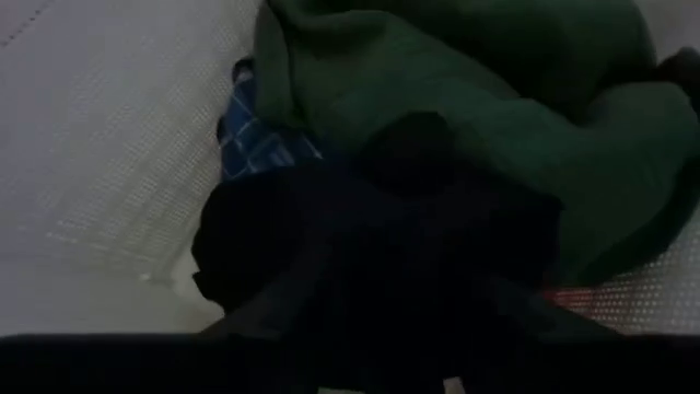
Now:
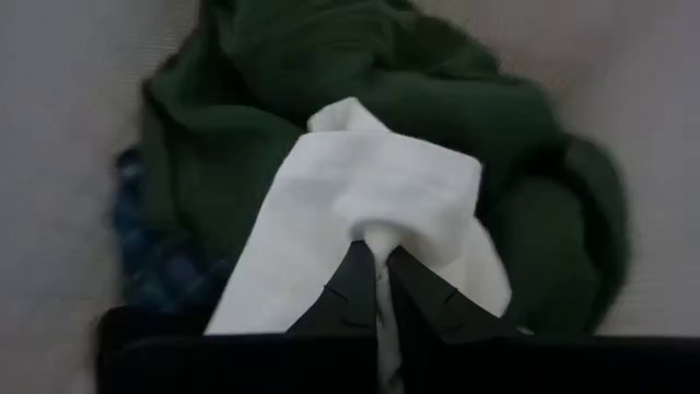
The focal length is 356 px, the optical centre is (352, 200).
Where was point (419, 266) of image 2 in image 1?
on the gripper
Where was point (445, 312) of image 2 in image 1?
on the gripper
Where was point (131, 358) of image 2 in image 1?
on the gripper
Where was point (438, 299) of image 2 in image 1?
on the gripper
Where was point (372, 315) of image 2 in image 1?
on the gripper
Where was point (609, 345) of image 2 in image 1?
on the gripper
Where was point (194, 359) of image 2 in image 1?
on the gripper
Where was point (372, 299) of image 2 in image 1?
on the gripper
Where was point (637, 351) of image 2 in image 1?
on the gripper
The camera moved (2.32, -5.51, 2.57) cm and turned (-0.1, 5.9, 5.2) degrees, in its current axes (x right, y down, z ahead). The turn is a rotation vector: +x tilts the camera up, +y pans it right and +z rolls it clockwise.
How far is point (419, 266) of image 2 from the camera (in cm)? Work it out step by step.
Same point in image 1: it moves with the camera, so can't triangulate
Depth by eye ≈ 8.8 cm
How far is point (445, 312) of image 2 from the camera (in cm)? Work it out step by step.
Same point in image 1: it moves with the camera, so can't triangulate
Depth by eye ≈ 6.5 cm
